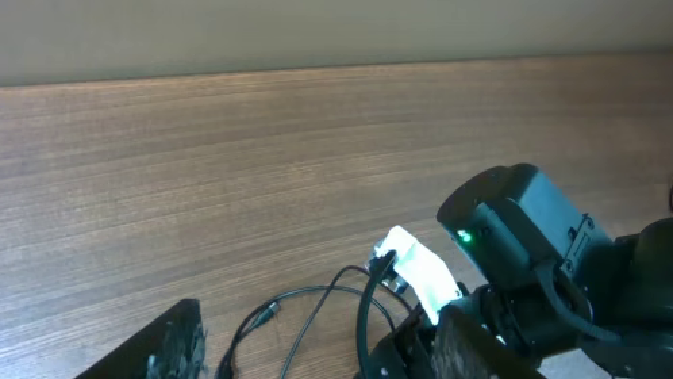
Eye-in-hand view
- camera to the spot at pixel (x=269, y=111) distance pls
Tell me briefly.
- From the lens, the spot at pixel (x=269, y=111) is about 52.4 centimeters away.
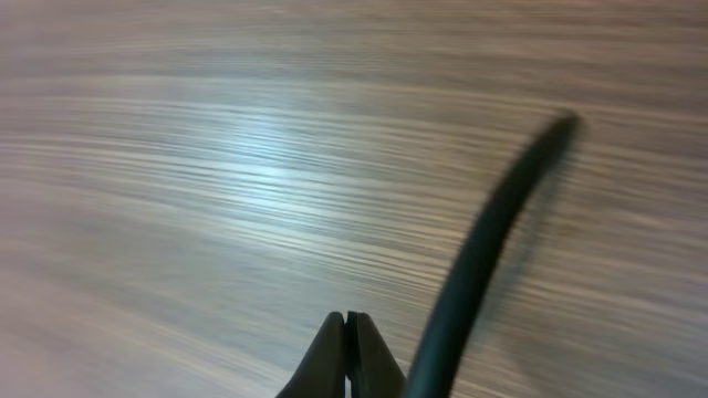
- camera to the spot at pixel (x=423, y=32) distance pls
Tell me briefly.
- From the lens, the spot at pixel (x=423, y=32) is about 13.9 centimeters away.
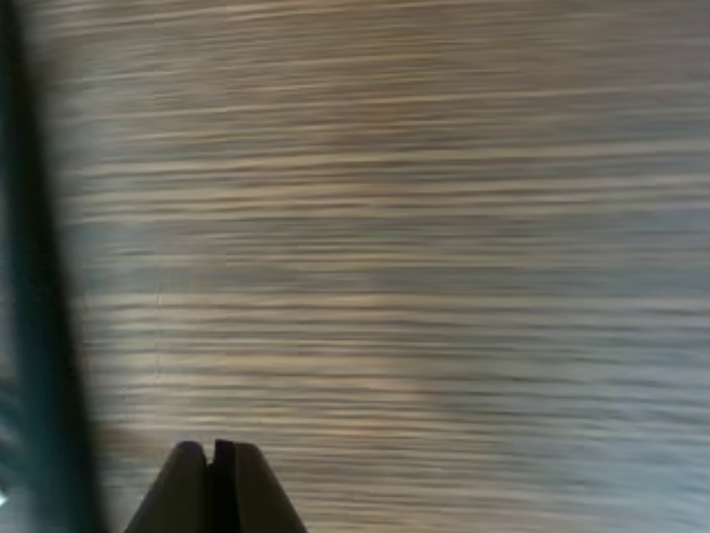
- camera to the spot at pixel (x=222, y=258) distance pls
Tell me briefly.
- From the lens, the spot at pixel (x=222, y=258) is about 12.9 centimeters away.
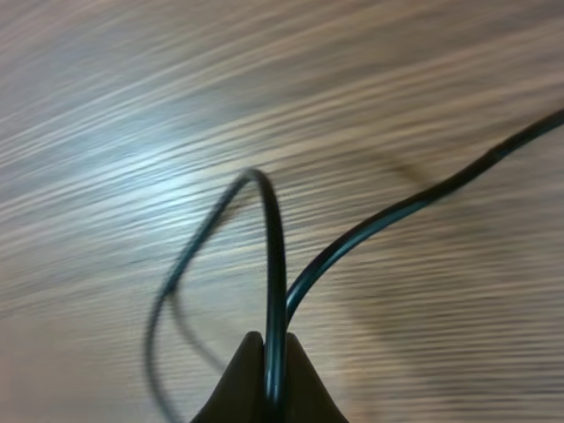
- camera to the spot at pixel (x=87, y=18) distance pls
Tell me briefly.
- From the lens, the spot at pixel (x=87, y=18) is about 14.0 centimeters away.
